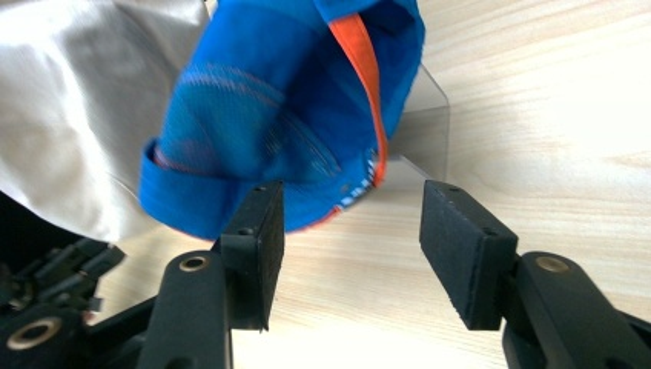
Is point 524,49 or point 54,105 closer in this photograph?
point 54,105

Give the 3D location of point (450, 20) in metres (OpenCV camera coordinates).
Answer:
(0.098, -0.128, 0.260)

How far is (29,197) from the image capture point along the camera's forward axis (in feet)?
0.682

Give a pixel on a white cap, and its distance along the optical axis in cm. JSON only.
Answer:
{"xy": [68, 108], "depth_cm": 19.4}

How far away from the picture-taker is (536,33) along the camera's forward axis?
0.218 meters

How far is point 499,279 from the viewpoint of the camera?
73 millimetres

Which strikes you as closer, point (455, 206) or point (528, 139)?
point (455, 206)

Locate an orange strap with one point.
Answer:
(366,68)

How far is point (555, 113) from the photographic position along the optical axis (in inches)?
7.87

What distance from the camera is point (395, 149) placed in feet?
0.853

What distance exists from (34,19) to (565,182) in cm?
30.8

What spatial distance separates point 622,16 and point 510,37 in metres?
0.057

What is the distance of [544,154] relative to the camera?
0.649 ft

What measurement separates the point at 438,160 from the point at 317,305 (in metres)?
0.148

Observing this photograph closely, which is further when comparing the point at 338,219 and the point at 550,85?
the point at 338,219

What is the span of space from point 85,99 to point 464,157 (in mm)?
236

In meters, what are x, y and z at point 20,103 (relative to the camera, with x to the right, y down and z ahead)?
(-0.174, -0.046, 0.190)

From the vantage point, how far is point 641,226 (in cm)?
16.5

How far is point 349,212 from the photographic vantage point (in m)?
0.274
